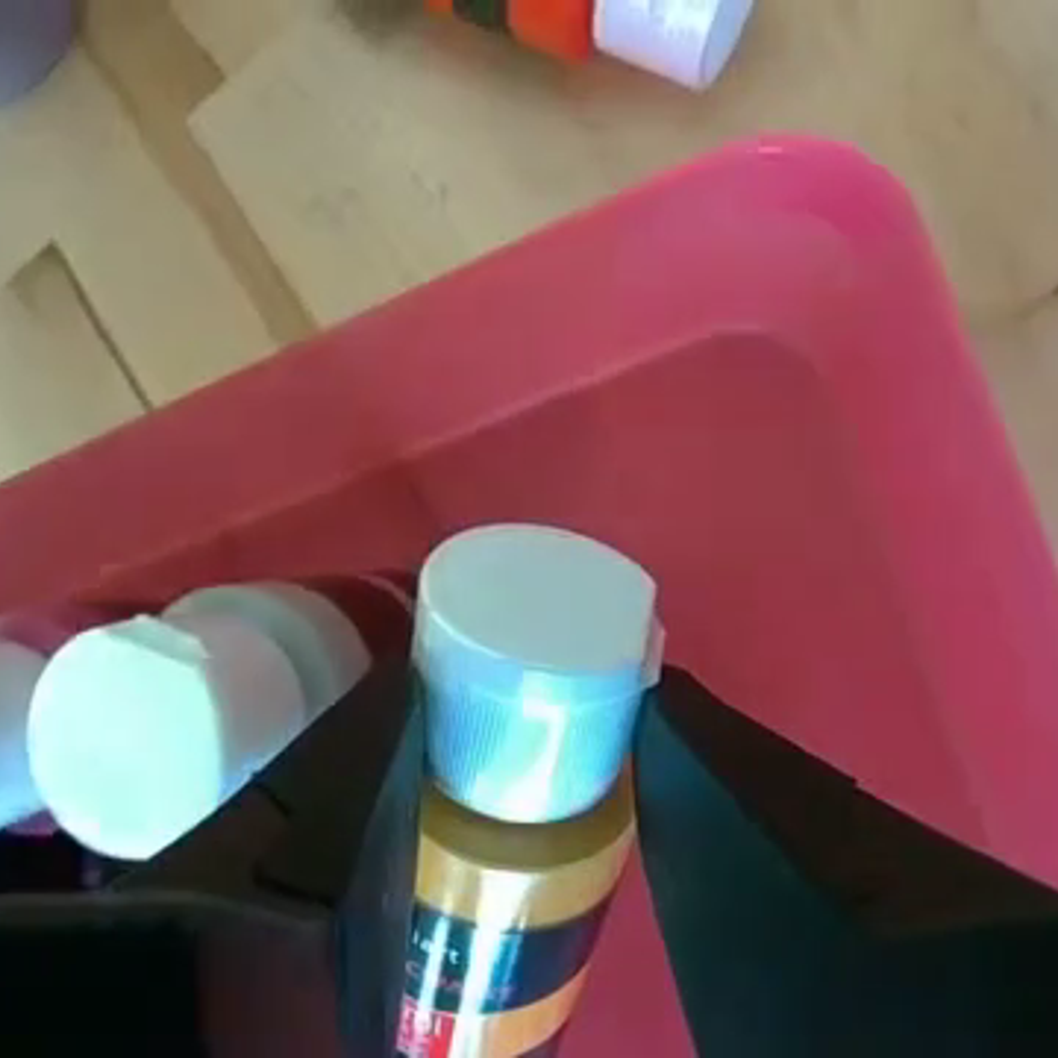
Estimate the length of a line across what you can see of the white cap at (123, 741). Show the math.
True size ≈ 3.1 cm
Edges: (48, 806), (256, 628)
Size in pixels = √((256 − 48)² + (806 − 628)²) = 274 px
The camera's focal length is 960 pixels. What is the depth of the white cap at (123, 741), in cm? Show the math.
Depth = focal length × true size / size in pixels = 960 × 3.1 / 274 = 10.9 cm
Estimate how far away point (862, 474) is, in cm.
17.6
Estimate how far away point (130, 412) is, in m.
0.223
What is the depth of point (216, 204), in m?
0.217
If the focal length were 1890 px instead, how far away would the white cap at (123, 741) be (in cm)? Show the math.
Depth = focal length × true size / size in pixels = 1890 × 3.1 / 274 = 21.4 cm
